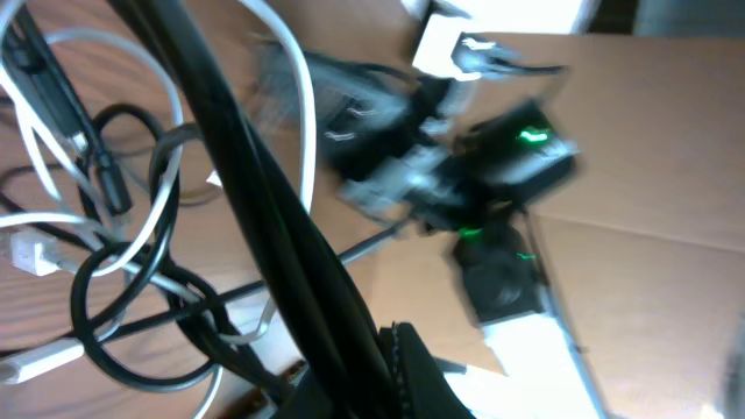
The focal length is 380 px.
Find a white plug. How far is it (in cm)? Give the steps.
Pixel: (32, 244)
Opposite edges: (32, 231), (35, 275)
Size in the image = √((35 - 32)² + (275 - 231)²) = 44 px
Physical size ≈ 3.0 cm
Distance from the camera = focal length × physical size / size in the image = 380 × 3.0 / 44 = 25.9 cm
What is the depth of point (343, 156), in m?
0.243
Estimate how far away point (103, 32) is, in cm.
27.3
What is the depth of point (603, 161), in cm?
82.4
